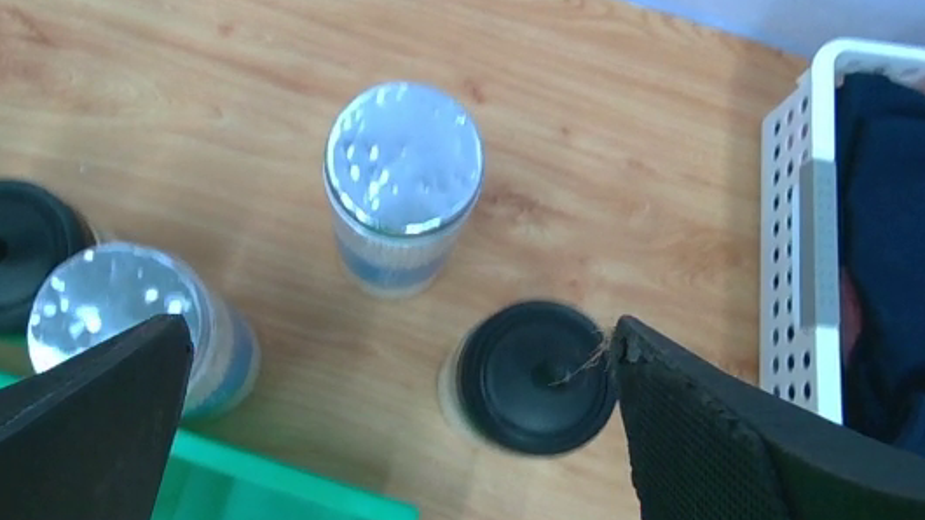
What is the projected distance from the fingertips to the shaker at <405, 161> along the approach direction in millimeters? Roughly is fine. 110
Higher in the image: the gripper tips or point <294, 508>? the gripper tips
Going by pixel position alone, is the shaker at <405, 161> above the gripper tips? yes
